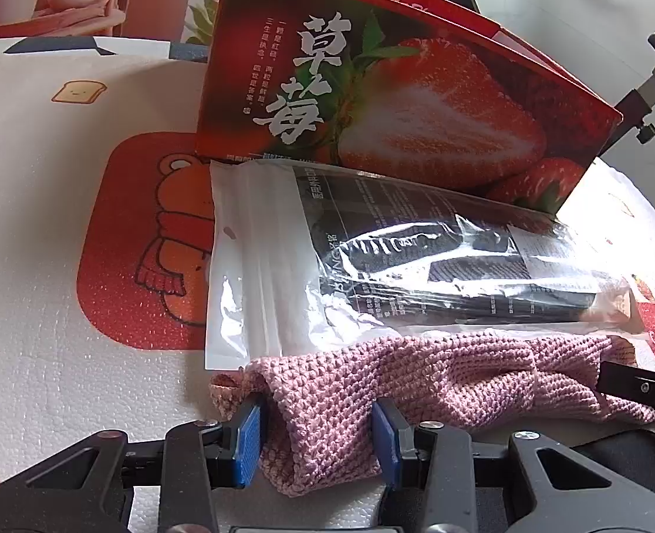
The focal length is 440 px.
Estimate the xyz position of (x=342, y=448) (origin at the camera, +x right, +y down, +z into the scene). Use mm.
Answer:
(5, 61, 138)

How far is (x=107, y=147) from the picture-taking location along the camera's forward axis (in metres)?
0.260

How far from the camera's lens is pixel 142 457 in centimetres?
8.9

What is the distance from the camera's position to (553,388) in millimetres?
188

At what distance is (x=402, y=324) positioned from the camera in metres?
0.200

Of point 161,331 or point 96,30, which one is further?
point 96,30

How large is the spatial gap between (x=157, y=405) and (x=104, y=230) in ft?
0.341

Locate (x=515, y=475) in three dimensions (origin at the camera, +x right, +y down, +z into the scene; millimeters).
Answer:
(40, 43, 78)

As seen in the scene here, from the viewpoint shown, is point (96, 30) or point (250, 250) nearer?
point (250, 250)

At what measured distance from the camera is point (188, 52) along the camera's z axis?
425 millimetres

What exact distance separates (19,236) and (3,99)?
0.183 metres

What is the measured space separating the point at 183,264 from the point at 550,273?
0.221 metres

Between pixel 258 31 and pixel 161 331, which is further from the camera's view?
pixel 258 31

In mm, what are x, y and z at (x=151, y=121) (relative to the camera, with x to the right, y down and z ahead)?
(-129, -109, 295)

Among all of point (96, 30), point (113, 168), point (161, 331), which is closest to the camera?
point (161, 331)

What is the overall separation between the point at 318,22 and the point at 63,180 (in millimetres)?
174

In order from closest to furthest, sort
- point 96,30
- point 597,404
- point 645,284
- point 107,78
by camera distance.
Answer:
point 597,404
point 107,78
point 645,284
point 96,30

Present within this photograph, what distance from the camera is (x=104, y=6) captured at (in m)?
0.559

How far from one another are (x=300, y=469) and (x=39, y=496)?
3.44 inches

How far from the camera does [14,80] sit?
294 millimetres

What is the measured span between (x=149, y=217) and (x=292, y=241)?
0.267 ft

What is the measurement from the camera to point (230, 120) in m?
0.259

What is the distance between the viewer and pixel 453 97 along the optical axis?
10.38 inches
